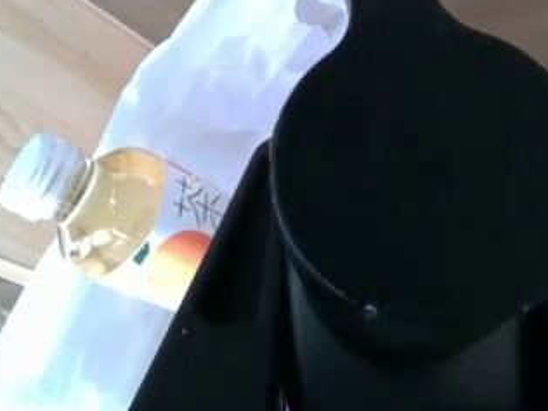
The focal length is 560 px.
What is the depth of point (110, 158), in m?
0.28
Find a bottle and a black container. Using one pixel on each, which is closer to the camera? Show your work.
Bottle: at (136, 214), depth ≈ 26.5 cm
Black container: at (432, 205), depth ≈ 5.7 cm
Depths: 5.7 < 26.5
Closer: black container
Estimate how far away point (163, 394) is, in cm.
7.1
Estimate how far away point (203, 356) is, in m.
0.07
